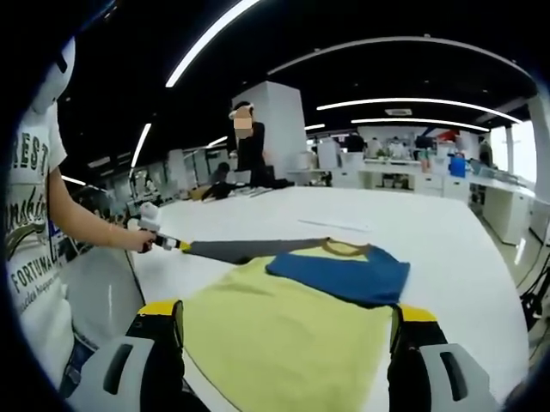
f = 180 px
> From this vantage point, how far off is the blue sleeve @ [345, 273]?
about 346 mm
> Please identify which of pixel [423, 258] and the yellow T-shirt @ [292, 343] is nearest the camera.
the yellow T-shirt @ [292, 343]
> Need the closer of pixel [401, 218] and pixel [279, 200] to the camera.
pixel [401, 218]
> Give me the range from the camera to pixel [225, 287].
about 355 mm
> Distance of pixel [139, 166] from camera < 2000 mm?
no
